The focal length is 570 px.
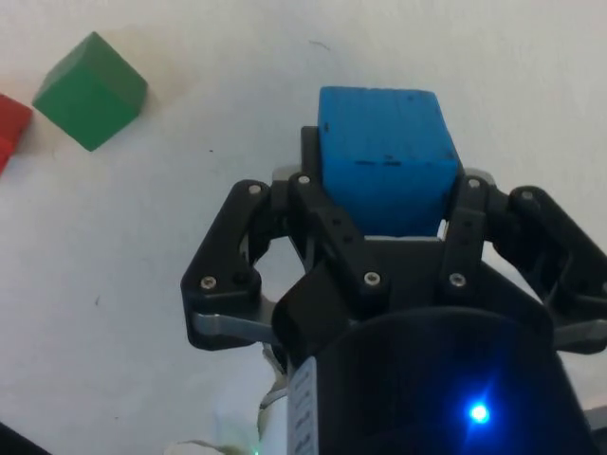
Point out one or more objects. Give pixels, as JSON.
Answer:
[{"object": "cube", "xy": [385, 162]}]

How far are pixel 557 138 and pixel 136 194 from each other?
36.5cm

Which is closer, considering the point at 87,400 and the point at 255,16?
the point at 255,16

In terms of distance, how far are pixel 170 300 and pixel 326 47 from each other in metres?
0.303

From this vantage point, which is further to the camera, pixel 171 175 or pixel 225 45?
pixel 171 175

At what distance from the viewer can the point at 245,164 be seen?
48.8 centimetres

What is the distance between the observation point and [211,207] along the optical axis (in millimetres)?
514

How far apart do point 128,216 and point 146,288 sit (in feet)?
0.304

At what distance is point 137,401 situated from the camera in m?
0.700

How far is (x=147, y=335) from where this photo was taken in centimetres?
62.1

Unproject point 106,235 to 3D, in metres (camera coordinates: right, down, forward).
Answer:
(-0.180, -0.002, 0.526)

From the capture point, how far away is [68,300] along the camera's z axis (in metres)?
0.576

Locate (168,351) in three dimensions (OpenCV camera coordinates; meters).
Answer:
(-0.152, 0.126, 0.642)

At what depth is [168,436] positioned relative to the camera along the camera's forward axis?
757 millimetres

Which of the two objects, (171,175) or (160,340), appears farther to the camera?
(160,340)

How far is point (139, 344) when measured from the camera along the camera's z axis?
630mm

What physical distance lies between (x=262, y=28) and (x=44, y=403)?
0.521 m

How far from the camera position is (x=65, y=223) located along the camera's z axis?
513 millimetres
